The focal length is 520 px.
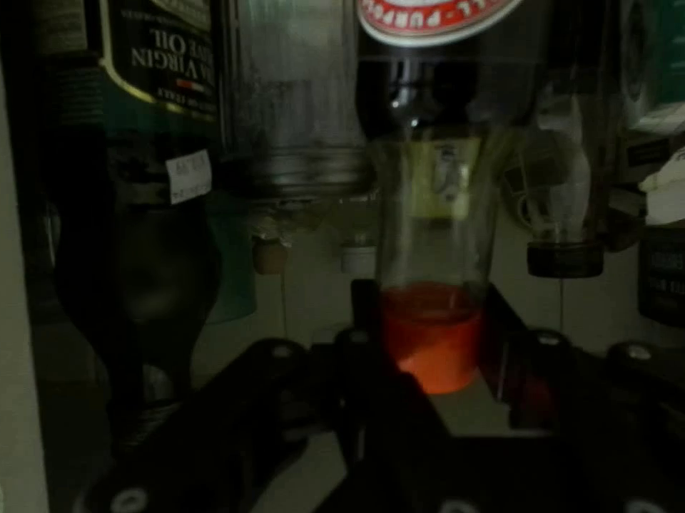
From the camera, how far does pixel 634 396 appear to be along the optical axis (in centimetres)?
11.7

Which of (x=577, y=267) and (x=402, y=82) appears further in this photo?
(x=577, y=267)

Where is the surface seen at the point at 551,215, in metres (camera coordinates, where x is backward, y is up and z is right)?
(-0.302, 0.023, 0.119)

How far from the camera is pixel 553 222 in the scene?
0.302 m

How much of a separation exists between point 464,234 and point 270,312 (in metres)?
0.336

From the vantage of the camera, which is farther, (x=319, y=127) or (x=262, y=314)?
(x=262, y=314)

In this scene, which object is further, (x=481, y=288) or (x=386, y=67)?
(x=481, y=288)

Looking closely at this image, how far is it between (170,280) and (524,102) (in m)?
0.139

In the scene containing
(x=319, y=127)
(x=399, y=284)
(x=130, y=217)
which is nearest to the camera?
(x=399, y=284)

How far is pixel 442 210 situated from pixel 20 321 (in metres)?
0.120

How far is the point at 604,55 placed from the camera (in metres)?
0.263

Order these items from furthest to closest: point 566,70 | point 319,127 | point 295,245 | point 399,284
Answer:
point 295,245 → point 566,70 → point 319,127 → point 399,284

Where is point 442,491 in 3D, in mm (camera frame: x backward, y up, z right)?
(-72, -32, 14)

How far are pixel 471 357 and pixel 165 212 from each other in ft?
0.396

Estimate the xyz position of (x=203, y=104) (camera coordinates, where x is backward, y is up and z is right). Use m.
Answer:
(-0.200, 0.059, -0.054)

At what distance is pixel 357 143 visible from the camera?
222 millimetres

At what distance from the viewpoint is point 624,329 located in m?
0.474

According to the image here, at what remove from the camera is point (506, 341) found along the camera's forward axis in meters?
0.135

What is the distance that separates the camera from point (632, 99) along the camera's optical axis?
23.0cm

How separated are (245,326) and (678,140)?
337 millimetres

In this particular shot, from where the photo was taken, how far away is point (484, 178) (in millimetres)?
133

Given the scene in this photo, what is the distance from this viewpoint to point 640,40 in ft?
0.700

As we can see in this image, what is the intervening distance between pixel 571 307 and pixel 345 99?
13.43 inches
